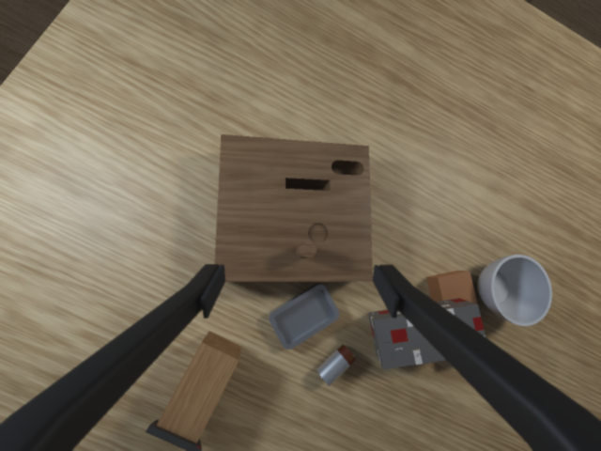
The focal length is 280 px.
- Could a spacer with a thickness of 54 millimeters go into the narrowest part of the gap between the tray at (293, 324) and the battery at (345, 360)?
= No.
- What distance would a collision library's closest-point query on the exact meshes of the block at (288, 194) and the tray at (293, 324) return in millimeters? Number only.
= 6
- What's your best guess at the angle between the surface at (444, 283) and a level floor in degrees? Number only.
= 1
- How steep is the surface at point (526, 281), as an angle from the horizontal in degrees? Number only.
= 65
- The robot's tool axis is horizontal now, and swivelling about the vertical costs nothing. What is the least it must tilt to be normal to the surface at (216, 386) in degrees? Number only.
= 90
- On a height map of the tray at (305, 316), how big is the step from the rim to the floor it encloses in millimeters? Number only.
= 11
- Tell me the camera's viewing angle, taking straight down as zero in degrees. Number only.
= 12
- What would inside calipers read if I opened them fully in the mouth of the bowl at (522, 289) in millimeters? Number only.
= 92
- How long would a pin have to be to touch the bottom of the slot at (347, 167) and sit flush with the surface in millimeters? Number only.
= 25
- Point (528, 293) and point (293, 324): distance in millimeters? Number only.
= 367
